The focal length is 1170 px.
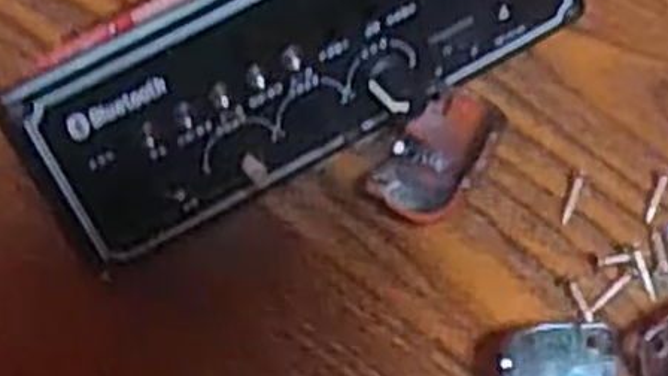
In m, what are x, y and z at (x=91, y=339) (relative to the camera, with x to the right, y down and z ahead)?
(-0.059, 0.037, 0.289)

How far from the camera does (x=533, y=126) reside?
1.018 feet

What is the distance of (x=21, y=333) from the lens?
0.952 ft

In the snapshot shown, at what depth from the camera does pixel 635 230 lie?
0.293 metres

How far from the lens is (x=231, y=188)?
11.61 inches

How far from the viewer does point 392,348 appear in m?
0.285

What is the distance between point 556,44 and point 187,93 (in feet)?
0.360

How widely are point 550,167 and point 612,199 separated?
0.018 m

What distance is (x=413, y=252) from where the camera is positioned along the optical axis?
297mm

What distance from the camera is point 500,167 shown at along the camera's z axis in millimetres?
304

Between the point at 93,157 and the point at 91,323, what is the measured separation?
4.6 cm

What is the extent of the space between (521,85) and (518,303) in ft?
0.209

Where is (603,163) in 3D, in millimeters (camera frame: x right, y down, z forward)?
(71, -6, 303)

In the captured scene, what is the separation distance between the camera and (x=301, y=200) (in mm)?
306

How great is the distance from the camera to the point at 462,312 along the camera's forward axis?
28.8 cm

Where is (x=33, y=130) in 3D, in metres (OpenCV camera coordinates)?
(-0.066, -0.013, 0.257)

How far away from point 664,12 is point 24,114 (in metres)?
0.178

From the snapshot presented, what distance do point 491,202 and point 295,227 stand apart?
0.051 meters
